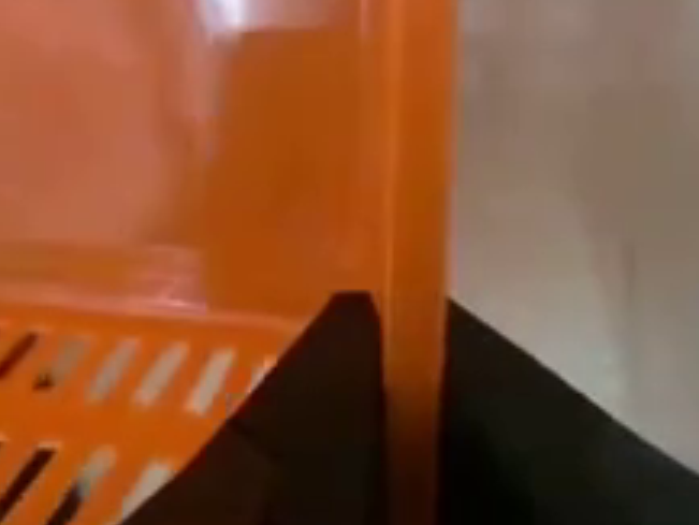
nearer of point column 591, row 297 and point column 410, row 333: Point column 410, row 333
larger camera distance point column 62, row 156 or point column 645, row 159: Point column 62, row 156
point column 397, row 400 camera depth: 8.4 centimetres
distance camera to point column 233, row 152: 15.1 centimetres
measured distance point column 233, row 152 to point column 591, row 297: 5.4 centimetres
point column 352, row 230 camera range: 15.0 centimetres
